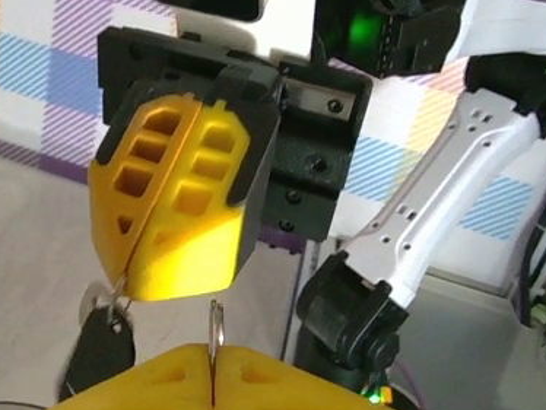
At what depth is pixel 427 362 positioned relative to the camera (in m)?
0.680

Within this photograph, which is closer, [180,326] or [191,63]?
[191,63]

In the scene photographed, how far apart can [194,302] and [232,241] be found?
1.644 feet

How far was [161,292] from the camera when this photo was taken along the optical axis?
0.167m

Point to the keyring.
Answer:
(110, 299)

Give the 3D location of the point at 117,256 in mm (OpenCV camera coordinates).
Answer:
(-44, 14, 159)

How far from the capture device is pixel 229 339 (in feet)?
2.037

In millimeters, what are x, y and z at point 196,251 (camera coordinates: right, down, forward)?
(-22, 13, 165)

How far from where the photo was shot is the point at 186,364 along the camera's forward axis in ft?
0.277

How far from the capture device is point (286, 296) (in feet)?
2.345

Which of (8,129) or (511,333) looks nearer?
(511,333)

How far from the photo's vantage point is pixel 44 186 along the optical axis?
2.554 feet

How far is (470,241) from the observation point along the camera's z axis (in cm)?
83.5

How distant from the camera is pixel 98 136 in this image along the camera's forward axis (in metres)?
0.860

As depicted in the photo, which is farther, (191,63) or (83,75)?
(83,75)

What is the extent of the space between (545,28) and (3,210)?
620 millimetres

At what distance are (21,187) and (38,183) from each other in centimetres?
2.7

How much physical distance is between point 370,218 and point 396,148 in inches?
4.47
